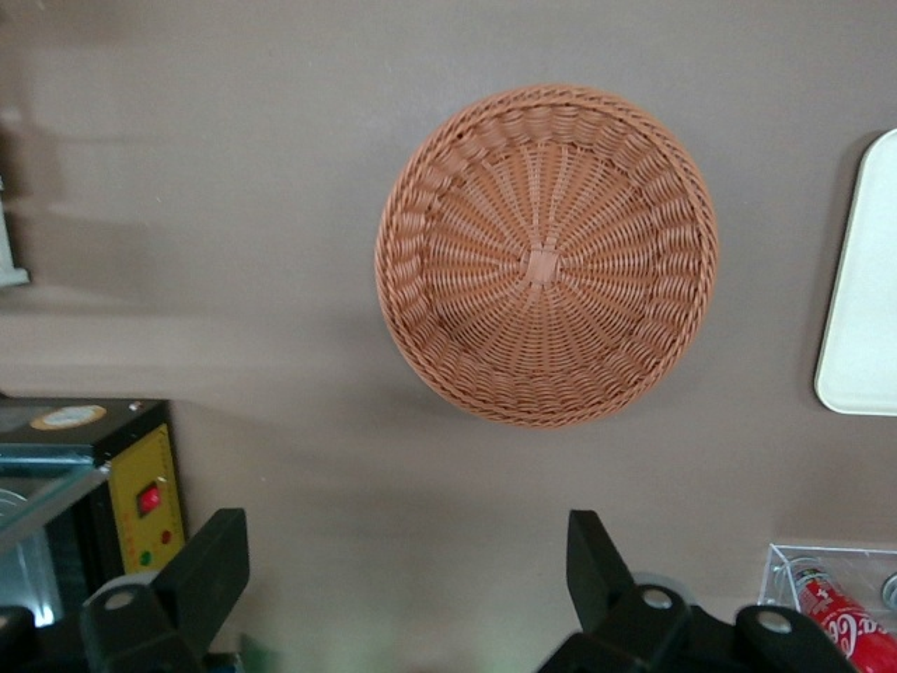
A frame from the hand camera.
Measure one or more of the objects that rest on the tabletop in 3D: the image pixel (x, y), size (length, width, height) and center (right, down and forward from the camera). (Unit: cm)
- round wicker basket: [545, 257], [28.4, 28.2, 5.6], [8.4, -6.6, 49.4] cm

